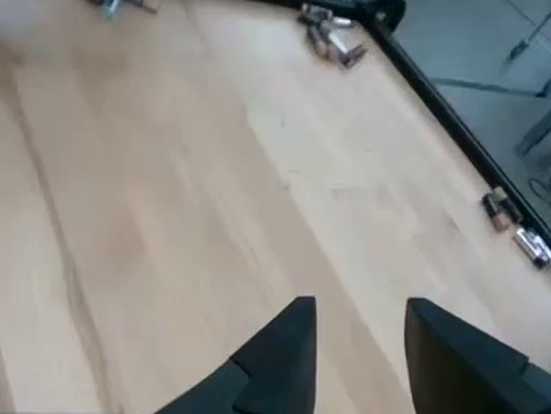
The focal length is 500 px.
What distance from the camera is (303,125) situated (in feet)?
1.700

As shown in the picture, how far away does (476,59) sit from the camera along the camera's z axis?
3.534 meters

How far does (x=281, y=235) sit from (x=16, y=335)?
0.198 meters

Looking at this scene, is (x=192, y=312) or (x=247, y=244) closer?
(x=192, y=312)

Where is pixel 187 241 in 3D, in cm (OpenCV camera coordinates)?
(-6.2, 2.5, 36.2)

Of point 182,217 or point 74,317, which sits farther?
point 182,217

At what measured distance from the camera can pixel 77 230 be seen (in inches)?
13.09

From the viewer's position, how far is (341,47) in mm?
647

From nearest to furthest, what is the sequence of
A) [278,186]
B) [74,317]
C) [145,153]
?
[74,317]
[145,153]
[278,186]

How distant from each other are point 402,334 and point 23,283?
26.7 centimetres

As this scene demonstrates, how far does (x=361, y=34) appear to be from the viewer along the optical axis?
731 millimetres

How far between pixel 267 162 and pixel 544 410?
0.406 metres

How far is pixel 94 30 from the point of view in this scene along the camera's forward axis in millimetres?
478

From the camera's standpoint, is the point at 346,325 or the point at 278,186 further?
the point at 278,186

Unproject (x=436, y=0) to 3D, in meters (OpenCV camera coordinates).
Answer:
(1.302, -1.665, 3.989)

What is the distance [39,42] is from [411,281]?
0.375 m

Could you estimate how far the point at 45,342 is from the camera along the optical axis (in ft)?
0.914

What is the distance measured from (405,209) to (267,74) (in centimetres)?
21.0

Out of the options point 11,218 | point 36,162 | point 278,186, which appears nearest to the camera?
point 11,218

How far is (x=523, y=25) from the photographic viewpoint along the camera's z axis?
4641mm

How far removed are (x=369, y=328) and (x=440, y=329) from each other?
1.000 feet

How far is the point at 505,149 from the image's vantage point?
2.770 metres

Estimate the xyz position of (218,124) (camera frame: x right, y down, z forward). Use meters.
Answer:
(-0.051, -0.075, 0.462)
